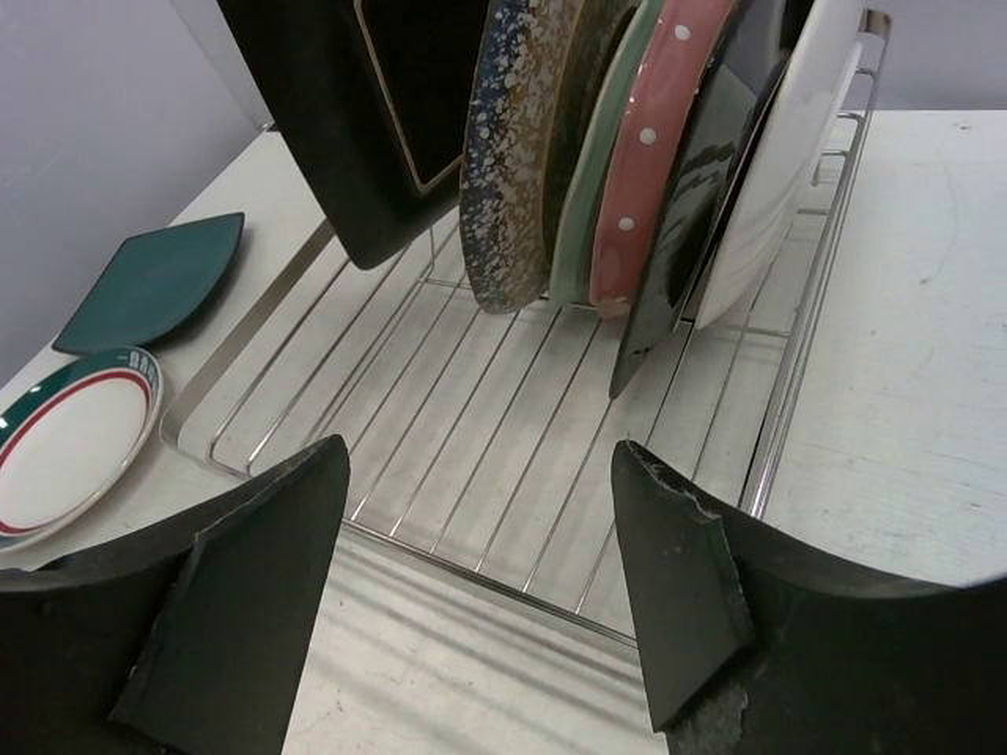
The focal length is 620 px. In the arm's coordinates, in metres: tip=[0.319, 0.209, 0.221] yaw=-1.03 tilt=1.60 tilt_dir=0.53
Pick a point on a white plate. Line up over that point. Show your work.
White plate: pixel (826, 54)
Where the gripper would land: (619, 685)
Offset right in the image ≈ 0.133 m
Offset up in the image ≈ 0.167 m
Image right, in the arm's axes = (cos(yaw), sin(yaw)) = (cos(-1.03), sin(-1.03)) = (0.515, -0.857)
Image up, in the arm's axes = (-sin(yaw), cos(yaw)) = (0.857, 0.515)
Move = offset right * image right + offset up * image up = 0.133 * (0.515, -0.857) + 0.167 * (0.857, 0.515) = (0.212, -0.028) m
Goal = tip + move = (0.319, 0.209) + (0.212, -0.028) = (0.531, 0.181) m
Distance to move = sqrt(0.212^2 + (-0.028)^2) = 0.214 m
Lined up before the move (within 0.02 m)? 0.214 >= 0.02, so no
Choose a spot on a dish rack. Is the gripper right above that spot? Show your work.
Dish rack: pixel (480, 425)
Where the gripper would land: (619, 685)
Offset right in the image ≈ -0.072 m
Offset up in the image ≈ 0.167 m
Image right, in the arm's axes = (cos(yaw), sin(yaw)) = (cos(-1.03), sin(-1.03)) = (0.515, -0.857)
Image up, in the arm's axes = (-sin(yaw), cos(yaw)) = (0.857, 0.515)
Move = offset right * image right + offset up * image up = -0.072 * (0.515, -0.857) + 0.167 * (0.857, 0.515) = (0.106, 0.148) m
Goal = tip + move = (0.319, 0.209) + (0.106, 0.148) = (0.425, 0.357) m
Distance to move = sqrt(0.106^2 + 0.148^2) = 0.182 m
Lined up (within 0.02 m)? 0.182 >= 0.02, so no
